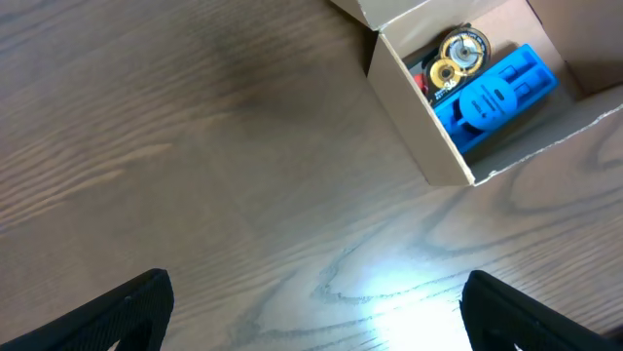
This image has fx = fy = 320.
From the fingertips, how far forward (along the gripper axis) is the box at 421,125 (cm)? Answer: 18.0 centimeters.
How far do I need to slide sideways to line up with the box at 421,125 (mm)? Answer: 89 millimeters to the right.
